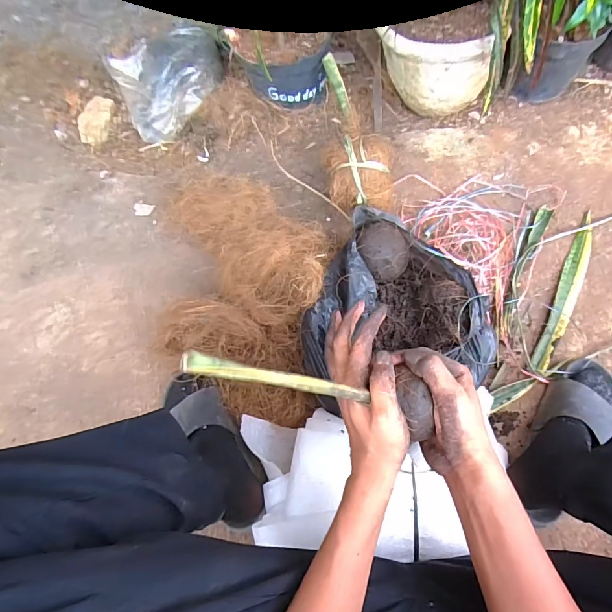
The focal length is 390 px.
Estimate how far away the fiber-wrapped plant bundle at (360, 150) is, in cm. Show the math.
Endpoints: (331, 52), (339, 207)
Physical span ≈ 26.3 cm
Apparent span = √((339 - 331)² + (207 - 52)²) = 155 px
Depth = focal length × physical span / apparent span = 390 × 26.3 / 155 = 66.2 cm
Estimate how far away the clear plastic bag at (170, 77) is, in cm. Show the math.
Endpoints: (124, 104), (221, 58)
Physical span ≈ 20.0 cm
Apparent span = √((221 - 124)² + (104 - 58)²) = 107 px
Depth = focal length × physical span / apparent span = 390 × 20.0 / 107 = 72.9 cm
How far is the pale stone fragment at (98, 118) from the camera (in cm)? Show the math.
Endpoints: (96, 95), (96, 146)
Physical span ≈ 9.8 cm
Apparent span = 146 - 95 = 51 px
Depth = focal length × physical span / apparent span = 390 × 9.8 / 51 = 74.9 cm
